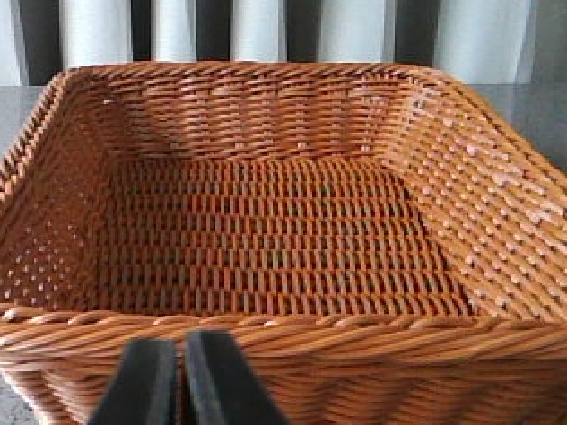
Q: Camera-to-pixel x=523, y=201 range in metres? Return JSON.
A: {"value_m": 0.395}
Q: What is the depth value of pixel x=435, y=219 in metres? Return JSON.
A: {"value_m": 0.464}
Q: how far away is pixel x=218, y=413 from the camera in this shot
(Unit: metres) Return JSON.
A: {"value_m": 0.089}
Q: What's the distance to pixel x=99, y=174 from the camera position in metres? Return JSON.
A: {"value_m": 0.499}
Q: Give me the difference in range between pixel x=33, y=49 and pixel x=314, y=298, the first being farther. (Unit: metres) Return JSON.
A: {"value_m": 0.370}
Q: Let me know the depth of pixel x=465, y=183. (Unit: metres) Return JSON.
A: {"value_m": 0.447}
